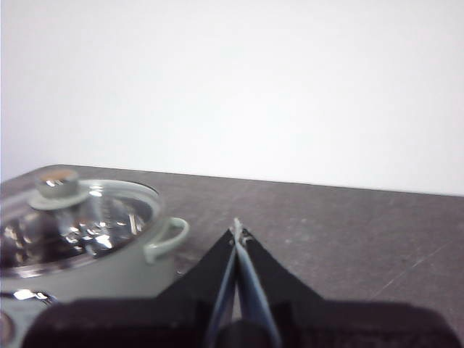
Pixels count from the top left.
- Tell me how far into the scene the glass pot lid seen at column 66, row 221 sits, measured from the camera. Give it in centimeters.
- 48.5 cm
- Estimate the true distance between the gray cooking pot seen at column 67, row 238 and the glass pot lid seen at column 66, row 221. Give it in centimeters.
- 2.4 cm
